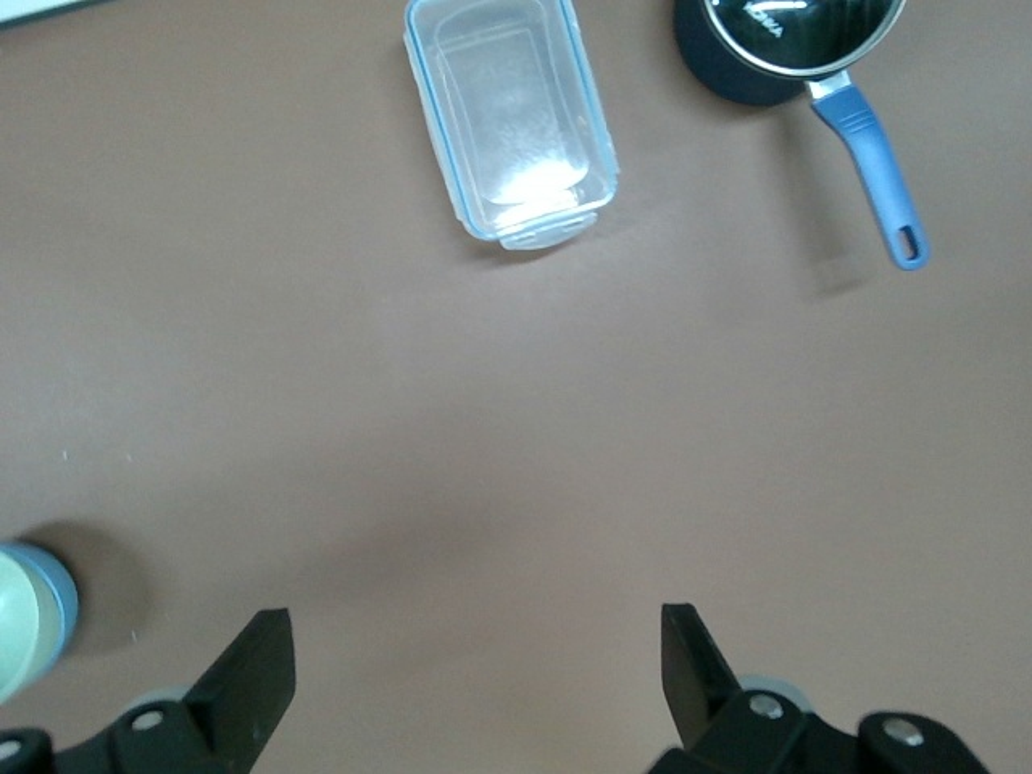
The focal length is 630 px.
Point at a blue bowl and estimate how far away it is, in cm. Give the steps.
Pixel: (65, 602)
Edges: (39, 547), (39, 678)
Span in pixels = 678 − 547 = 131 px
True span ≈ 11.2 cm
Depth = focal length × true span / span in pixels = 630 × 11.2 / 131 = 53.9 cm
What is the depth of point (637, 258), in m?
0.586
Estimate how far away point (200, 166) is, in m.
0.563
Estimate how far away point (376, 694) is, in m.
0.617
